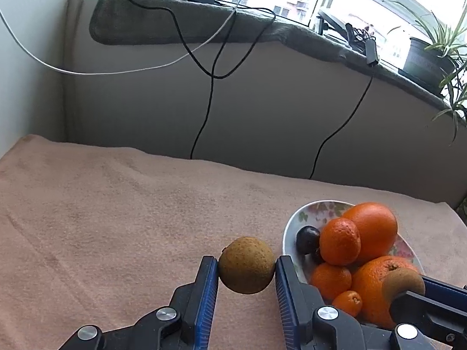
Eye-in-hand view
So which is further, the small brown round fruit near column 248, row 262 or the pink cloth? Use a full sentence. Of the small brown round fruit near column 248, row 262 and the pink cloth, the one sitting further away is the pink cloth.
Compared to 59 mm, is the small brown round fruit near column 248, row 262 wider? no
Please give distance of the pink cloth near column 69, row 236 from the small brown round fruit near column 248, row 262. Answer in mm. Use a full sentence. The segment joining the pink cloth near column 69, row 236 and the small brown round fruit near column 248, row 262 has a length of 185 mm.
